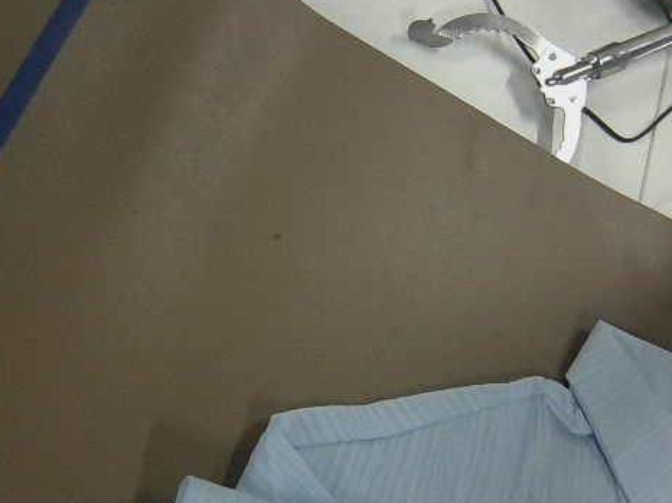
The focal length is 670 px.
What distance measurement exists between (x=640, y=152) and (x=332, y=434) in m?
0.404

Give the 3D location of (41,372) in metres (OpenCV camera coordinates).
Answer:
(-0.111, 0.046, 0.253)

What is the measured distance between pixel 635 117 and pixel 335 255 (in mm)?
375

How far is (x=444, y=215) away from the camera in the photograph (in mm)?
339

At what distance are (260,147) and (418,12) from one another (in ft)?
0.820

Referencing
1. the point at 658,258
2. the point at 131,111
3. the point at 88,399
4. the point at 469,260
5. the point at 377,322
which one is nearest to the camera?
the point at 88,399

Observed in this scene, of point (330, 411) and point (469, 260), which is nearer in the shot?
point (330, 411)

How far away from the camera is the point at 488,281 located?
1.117 ft

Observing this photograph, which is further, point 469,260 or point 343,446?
point 469,260

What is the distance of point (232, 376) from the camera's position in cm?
28.0

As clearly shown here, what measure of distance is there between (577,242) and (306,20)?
0.187m

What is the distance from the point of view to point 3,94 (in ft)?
0.887

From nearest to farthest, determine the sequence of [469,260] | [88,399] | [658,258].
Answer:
[88,399] < [469,260] < [658,258]

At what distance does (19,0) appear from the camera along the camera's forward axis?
0.923 ft

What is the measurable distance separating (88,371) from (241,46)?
16.2 cm

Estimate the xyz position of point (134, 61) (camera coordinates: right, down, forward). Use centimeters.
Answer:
(-8.8, -8.3, 29.5)

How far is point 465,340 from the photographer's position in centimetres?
32.8

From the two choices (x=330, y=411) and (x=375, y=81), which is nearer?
(x=330, y=411)

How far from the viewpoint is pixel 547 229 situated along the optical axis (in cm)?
36.3

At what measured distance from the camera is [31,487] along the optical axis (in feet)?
0.797

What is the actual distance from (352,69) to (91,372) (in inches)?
7.44

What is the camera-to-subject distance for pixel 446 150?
348 millimetres

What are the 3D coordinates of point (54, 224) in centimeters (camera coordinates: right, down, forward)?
(-11.2, -1.1, 26.7)
